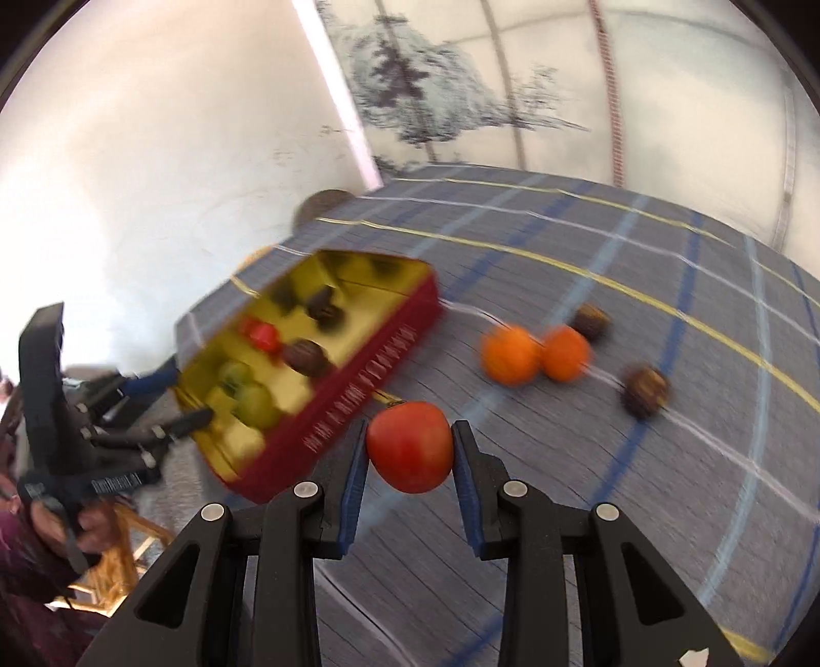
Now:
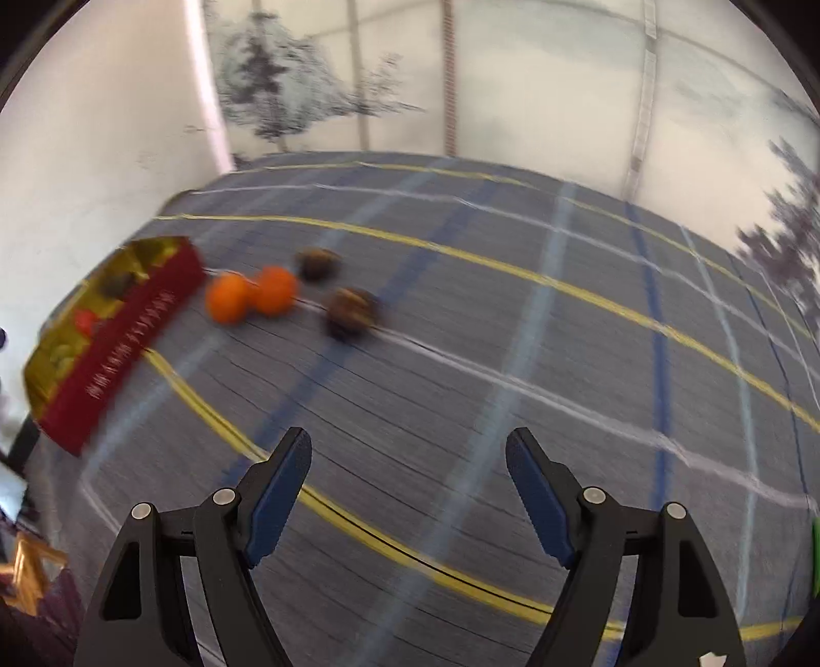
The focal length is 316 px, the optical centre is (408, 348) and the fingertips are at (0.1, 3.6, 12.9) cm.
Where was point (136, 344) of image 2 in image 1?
[370, 388]
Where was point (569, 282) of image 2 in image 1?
[779, 367]
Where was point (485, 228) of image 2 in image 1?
[709, 294]
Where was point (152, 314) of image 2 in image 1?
[392, 353]
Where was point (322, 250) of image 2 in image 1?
[597, 309]
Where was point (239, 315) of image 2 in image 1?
[528, 376]
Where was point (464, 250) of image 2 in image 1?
[705, 323]
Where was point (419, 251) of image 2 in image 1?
[670, 319]
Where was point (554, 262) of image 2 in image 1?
[765, 342]
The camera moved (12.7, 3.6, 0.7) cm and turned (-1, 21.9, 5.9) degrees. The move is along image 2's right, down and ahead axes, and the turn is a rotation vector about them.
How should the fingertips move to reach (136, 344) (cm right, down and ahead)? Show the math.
In image 1: (370, 388)
Lens distortion: too large to triangulate
Estimated depth ≈ 19.8 cm
Right of the camera ≈ -23.6 cm
Down from the camera ≈ -0.4 cm
Offset = (right, down, depth) − fingertips = (-23.6, -0.4, 19.8) − (0.1, 3.6, 12.9) = (-23.7, -4.0, 6.9) cm
Would the fingertips close on that exact spot? no
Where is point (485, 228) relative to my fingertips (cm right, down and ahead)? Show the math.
In image 1: (709, 294)
Lens distortion: too large to triangulate
Estimated depth ≈ 29.6 cm
Right of the camera ≈ 7.7 cm
Down from the camera ≈ -12.2 cm
Offset = (right, down, depth) − fingertips = (7.7, -12.2, 29.6) − (0.1, 3.6, 12.9) = (7.6, -15.8, 16.7) cm
Would the fingertips close on that exact spot? no
